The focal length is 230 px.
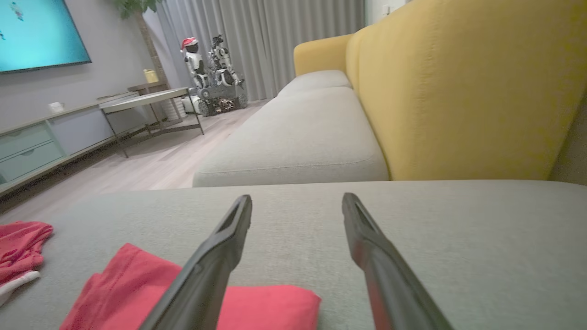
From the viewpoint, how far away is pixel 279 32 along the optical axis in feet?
10.48

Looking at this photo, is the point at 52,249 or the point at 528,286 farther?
the point at 52,249

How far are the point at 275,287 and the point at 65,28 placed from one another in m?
3.20

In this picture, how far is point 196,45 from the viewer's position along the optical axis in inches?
125.87

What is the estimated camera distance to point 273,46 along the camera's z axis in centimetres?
329.6

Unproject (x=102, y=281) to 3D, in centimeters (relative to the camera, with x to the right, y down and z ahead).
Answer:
(-18.0, 9.2, 20.6)

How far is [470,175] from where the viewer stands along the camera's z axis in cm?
46.3

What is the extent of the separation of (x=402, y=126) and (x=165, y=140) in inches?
98.01

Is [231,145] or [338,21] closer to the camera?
[231,145]

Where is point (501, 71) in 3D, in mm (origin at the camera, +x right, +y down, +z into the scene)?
(343, -187, 360)

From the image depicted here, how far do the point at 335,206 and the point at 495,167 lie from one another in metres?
0.37

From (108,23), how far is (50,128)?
65.28 inches

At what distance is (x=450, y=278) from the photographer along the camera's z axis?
0.21m

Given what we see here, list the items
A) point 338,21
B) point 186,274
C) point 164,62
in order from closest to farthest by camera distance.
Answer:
1. point 186,274
2. point 338,21
3. point 164,62

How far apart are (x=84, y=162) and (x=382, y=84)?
278.1 cm

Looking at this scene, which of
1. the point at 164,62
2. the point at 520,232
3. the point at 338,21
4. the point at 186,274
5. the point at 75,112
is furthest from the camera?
the point at 164,62

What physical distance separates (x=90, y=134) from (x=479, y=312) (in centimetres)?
277.3

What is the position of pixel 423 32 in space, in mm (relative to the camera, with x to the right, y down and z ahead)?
(230, -269, 393)

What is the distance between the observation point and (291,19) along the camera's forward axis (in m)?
3.09

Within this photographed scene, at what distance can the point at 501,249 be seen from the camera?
229 mm

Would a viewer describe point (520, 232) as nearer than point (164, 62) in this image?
Yes

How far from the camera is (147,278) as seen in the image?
0.21 m

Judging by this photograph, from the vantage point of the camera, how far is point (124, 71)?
8.879 feet
